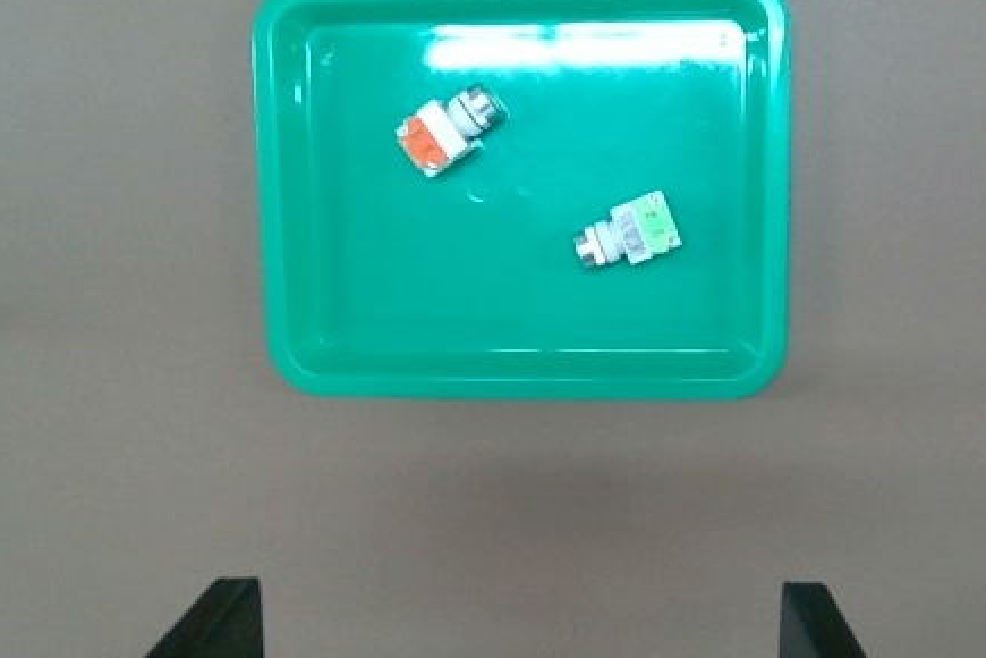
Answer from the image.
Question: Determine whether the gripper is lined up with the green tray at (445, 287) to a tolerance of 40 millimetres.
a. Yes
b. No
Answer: b

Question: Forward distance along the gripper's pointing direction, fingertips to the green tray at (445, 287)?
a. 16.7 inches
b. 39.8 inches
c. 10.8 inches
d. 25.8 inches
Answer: a

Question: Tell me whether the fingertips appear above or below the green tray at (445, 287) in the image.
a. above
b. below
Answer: b

